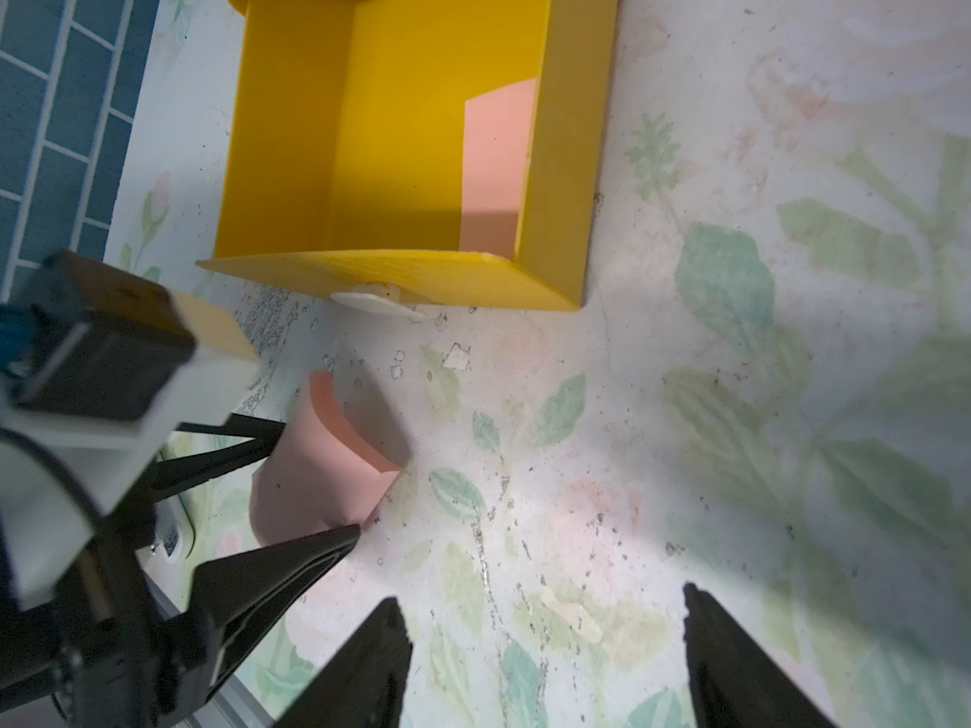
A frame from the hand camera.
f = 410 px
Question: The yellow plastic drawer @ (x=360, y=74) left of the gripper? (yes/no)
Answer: yes

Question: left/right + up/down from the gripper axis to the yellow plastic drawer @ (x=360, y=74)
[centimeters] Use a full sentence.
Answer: In the tool frame, pointing the fingers straight at the yellow plastic drawer @ (x=360, y=74) calls for a shift of 11.2 centimeters left and 13.2 centimeters up.

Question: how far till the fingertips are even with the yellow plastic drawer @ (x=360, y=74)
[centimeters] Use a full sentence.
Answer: Projected onto the approach axis, the distance from the fingertips to the yellow plastic drawer @ (x=360, y=74) comes to 24.6 centimeters.

